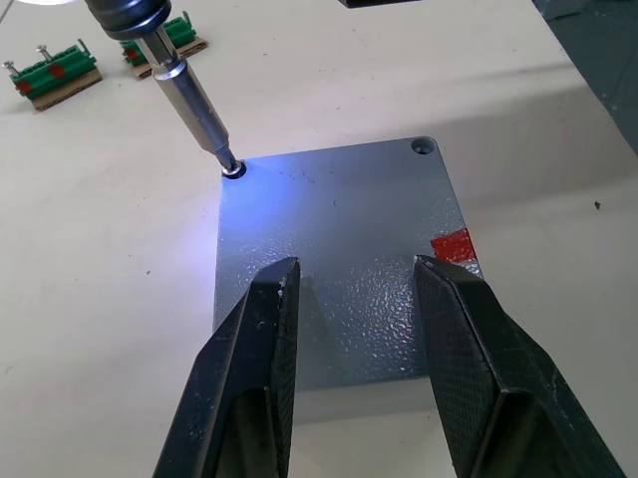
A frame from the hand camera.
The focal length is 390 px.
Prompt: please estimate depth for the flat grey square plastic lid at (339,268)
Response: It's roughly 105mm from the lens.

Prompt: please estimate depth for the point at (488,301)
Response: It's roughly 71mm from the lens.

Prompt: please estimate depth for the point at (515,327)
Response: It's roughly 67mm from the lens.

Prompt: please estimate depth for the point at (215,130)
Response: It's roughly 114mm from the lens.

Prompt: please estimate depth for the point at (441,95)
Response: It's roughly 216mm from the lens.

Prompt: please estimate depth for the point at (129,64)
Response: It's roughly 261mm from the lens.

